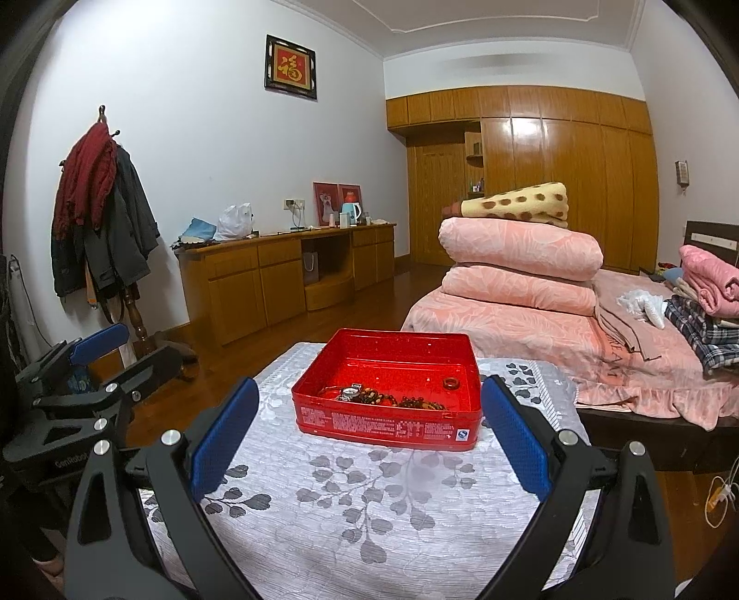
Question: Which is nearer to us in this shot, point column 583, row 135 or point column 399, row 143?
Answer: Point column 583, row 135.

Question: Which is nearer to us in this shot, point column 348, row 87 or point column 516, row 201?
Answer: Point column 516, row 201.

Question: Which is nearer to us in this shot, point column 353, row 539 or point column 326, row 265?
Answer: Point column 353, row 539.

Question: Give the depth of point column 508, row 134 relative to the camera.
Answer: 2.61 m.

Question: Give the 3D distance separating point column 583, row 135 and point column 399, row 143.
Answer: 2.59 m.

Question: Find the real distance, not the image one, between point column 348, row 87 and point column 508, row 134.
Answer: 1.96 m.

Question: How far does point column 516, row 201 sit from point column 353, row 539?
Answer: 1.09 m.

